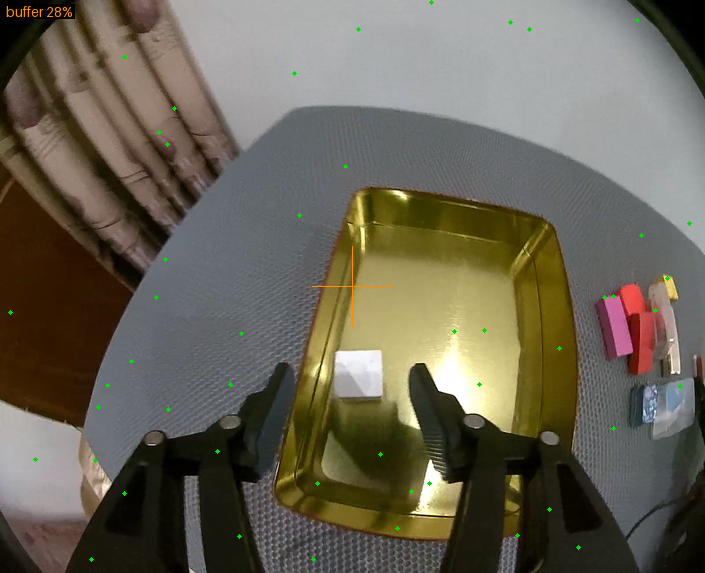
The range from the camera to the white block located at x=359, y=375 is 15.1 centimetres.
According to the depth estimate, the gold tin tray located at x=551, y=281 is 16.2 centimetres from the camera.
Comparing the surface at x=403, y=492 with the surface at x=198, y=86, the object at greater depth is the surface at x=198, y=86.
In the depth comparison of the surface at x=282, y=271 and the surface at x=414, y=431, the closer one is the surface at x=414, y=431.
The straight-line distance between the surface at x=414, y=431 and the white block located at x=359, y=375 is 5.9 centimetres.
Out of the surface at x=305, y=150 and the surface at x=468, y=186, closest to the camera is the surface at x=468, y=186.
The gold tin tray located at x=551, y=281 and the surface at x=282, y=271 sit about 22.3 centimetres from each other.
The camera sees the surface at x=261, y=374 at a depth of 19.7 centimetres.
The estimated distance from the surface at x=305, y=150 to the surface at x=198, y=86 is 37.6 centimetres.
